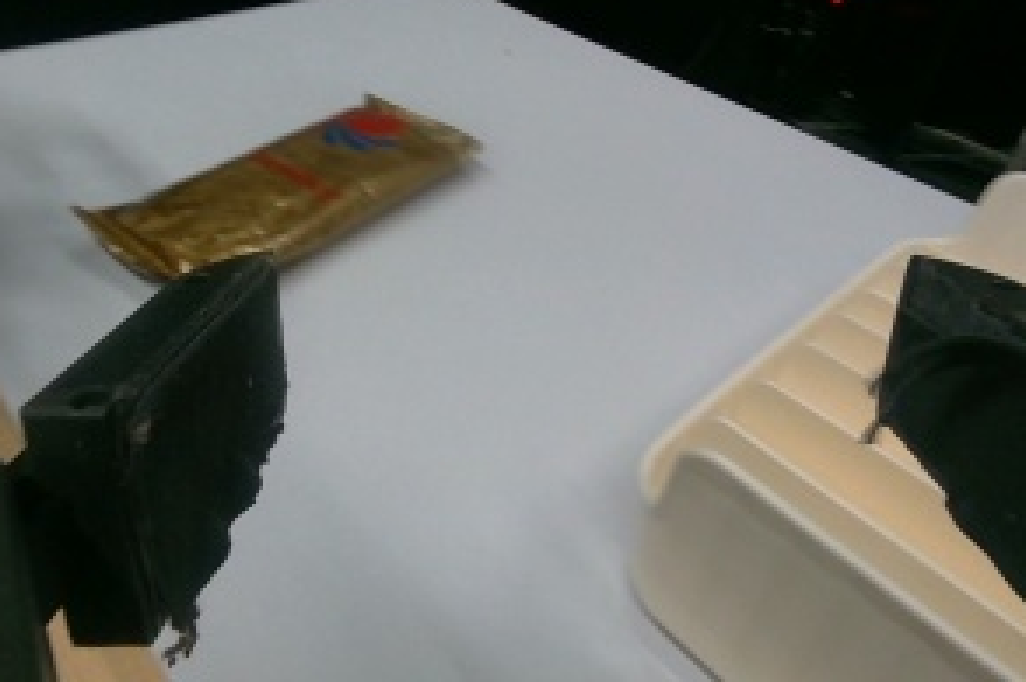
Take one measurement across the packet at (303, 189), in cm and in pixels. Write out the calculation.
True span ≈ 19.7 cm
Edges: (119, 259), (460, 130)
Span in the image = √((460 − 119)² + (259 − 130)²) = 365 px
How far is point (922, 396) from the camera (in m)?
0.086
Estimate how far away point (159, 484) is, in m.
0.068
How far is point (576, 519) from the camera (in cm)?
26.6
